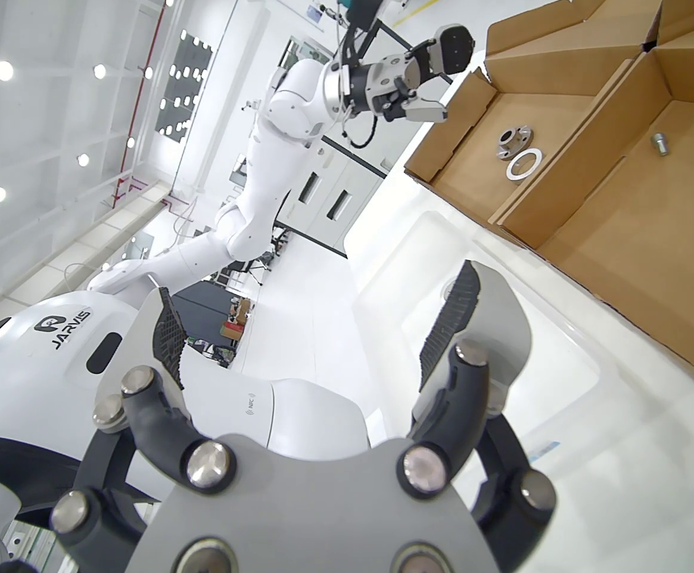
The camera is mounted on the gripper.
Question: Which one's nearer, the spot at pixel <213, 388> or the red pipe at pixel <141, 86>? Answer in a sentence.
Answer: The spot at pixel <213, 388> is nearer the lens.

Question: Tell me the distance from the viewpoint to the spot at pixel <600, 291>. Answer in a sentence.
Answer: That's 0.9 feet.

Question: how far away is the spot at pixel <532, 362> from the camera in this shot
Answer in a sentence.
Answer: I'd estimate 1.0 feet.

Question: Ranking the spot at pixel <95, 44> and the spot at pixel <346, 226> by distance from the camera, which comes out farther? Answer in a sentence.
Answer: The spot at pixel <95, 44> is further.

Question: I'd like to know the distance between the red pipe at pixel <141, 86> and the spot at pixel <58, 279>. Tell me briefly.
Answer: Approximately 13.0 feet.

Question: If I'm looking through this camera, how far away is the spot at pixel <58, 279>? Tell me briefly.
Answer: Depth: 14.9 feet.

